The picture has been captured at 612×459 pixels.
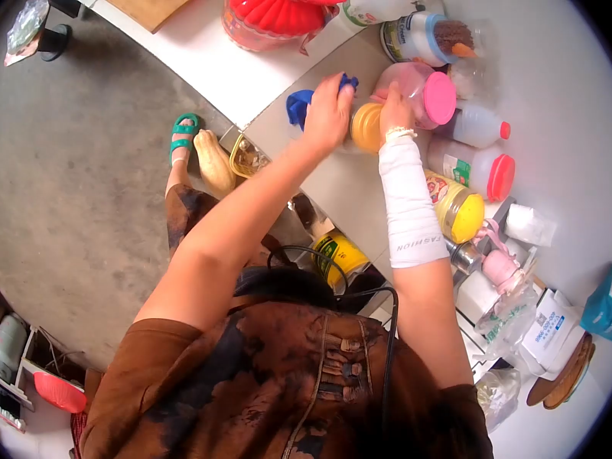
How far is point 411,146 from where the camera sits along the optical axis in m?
0.299

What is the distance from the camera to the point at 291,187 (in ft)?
1.057

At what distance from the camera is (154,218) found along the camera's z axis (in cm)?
99.6

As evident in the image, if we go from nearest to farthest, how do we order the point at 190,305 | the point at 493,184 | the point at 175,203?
the point at 190,305 < the point at 493,184 < the point at 175,203

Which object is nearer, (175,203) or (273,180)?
(273,180)

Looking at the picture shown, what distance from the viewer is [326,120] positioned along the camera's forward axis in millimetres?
323

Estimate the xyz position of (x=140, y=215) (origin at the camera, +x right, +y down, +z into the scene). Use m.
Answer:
(-0.826, -0.068, 0.966)

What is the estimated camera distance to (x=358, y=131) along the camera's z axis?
34.0 cm

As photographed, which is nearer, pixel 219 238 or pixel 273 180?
pixel 219 238

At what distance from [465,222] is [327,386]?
529 millimetres

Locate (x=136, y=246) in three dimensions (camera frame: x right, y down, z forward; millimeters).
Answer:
(-886, 92, 1004)

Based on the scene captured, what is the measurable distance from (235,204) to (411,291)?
25.6 centimetres

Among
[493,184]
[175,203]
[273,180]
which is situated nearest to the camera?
[273,180]

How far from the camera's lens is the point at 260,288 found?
0.420m

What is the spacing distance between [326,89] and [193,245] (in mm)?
306

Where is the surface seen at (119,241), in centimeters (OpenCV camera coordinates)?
(-99.3, 6.6, 96.9)

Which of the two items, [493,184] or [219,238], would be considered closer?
[219,238]

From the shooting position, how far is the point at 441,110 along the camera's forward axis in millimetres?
397

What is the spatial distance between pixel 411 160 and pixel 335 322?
0.776ft

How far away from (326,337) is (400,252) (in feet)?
0.520

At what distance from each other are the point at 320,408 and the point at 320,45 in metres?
0.588

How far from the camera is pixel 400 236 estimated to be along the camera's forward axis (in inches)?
12.20

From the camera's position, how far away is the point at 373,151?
354 millimetres
